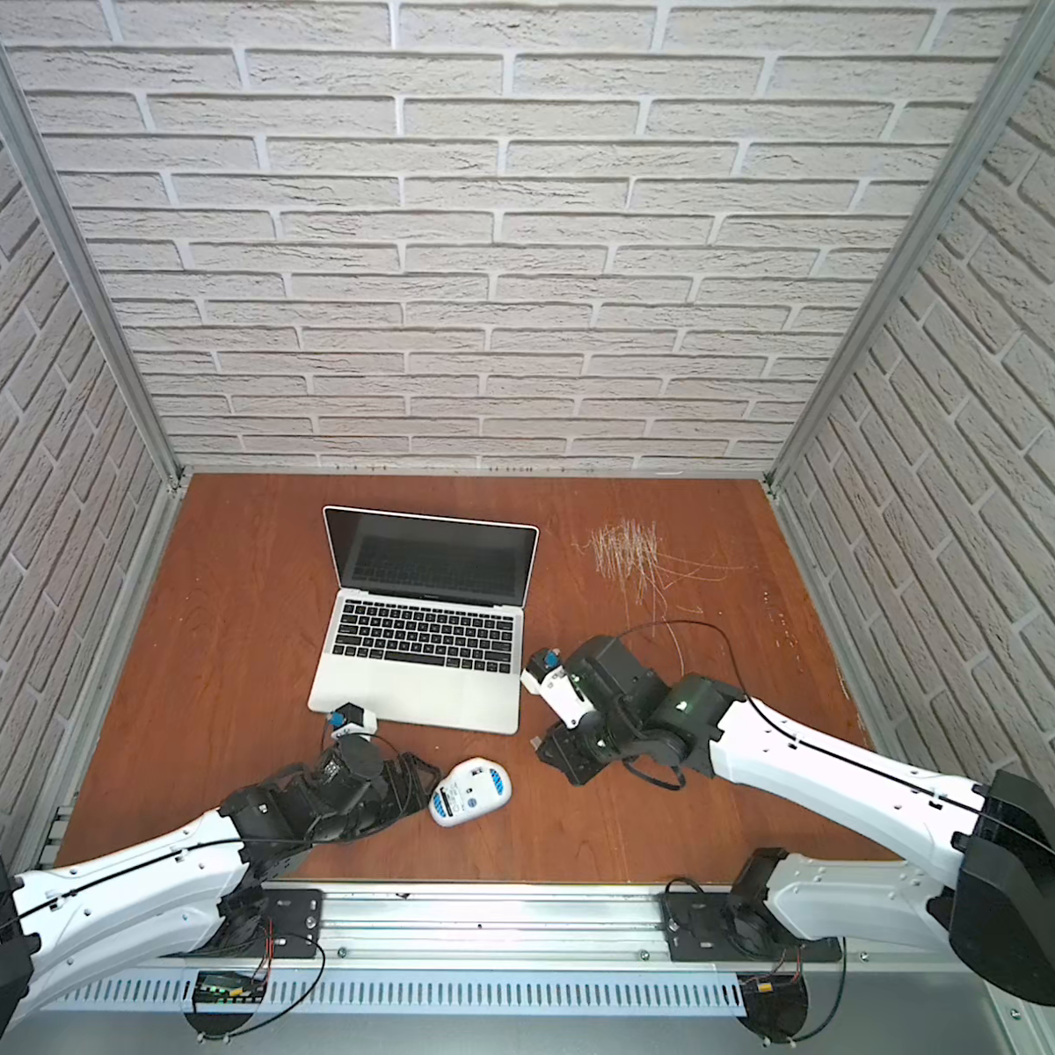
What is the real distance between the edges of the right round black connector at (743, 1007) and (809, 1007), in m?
0.074
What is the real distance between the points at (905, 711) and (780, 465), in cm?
49.0
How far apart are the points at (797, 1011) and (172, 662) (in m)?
0.920
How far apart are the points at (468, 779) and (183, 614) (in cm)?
52.6
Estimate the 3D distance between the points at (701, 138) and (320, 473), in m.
0.823
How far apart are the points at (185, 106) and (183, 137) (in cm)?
3.7
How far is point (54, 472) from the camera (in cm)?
89.5
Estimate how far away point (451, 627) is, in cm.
100.7
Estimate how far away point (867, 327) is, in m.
0.990
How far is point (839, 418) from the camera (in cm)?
109.4
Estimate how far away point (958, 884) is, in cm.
41.7
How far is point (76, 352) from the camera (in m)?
0.956
